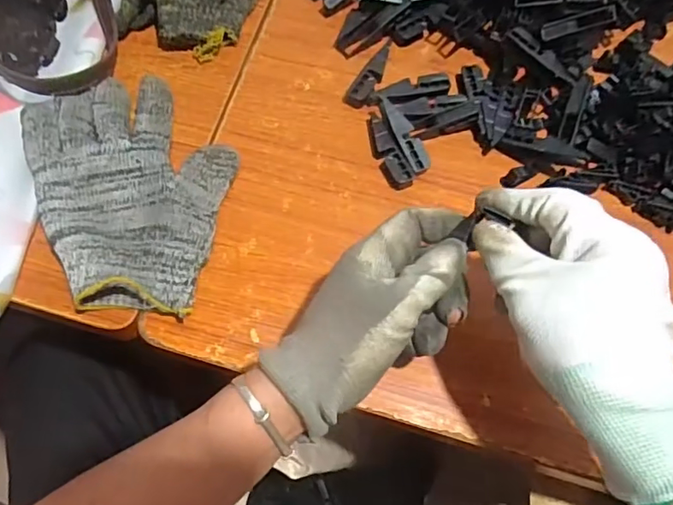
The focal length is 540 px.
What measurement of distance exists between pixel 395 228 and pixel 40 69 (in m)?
0.33

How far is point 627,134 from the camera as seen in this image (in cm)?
43.9

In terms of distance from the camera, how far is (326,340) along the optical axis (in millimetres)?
293

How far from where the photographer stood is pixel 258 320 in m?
0.37

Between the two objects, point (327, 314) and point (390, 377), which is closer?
point (327, 314)

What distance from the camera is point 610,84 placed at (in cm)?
46.4

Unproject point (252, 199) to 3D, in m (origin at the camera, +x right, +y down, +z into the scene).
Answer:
(-0.066, -0.039, 0.411)

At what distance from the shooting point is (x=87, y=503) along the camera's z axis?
26.1 cm

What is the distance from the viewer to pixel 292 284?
0.38 meters

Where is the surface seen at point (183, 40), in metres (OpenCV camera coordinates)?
(-0.129, -0.173, 0.452)

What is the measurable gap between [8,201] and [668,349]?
42.2 centimetres

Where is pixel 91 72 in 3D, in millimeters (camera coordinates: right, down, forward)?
(-198, -143, 429)

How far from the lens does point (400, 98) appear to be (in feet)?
1.47

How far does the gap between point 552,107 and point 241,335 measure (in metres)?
0.30

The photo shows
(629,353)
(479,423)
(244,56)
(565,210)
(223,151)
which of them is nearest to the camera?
(629,353)

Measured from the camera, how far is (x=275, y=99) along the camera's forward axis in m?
0.45

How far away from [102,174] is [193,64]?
13.4 cm

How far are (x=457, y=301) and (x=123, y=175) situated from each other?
252 millimetres

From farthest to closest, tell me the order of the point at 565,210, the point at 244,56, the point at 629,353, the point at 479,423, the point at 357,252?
the point at 244,56
the point at 479,423
the point at 357,252
the point at 565,210
the point at 629,353

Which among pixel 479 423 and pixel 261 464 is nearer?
pixel 261 464

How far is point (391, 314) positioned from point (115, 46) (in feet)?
1.08

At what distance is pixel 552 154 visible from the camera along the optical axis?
1.386 ft
